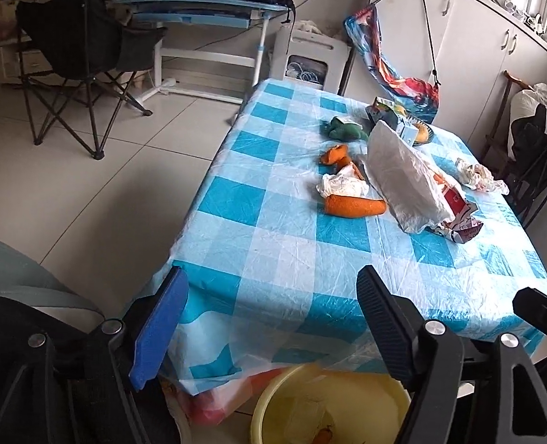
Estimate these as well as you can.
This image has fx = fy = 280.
The straight-line distance between the crumpled white tissue at x=341, y=185 and the orange carrot at x=355, y=206 is 32 millimetres.
The camera is separated from the white plastic bag at x=405, y=178 by 313 millimetres.
From the viewpoint of this photo, the orange carrot at x=355, y=206 is 277 millimetres away.
In this image, the depth of the small plastic bottle at x=300, y=431 is roughly 409 millimetres.
Between the yellow basin at x=272, y=413 and the small plastic bottle at x=300, y=431, the distance is 67 millimetres.
The estimated depth of the crumpled white tissue at x=341, y=185 from the camera is 297 millimetres.
From the viewpoint of this photo, the yellow basin at x=272, y=413 is 417 millimetres away.
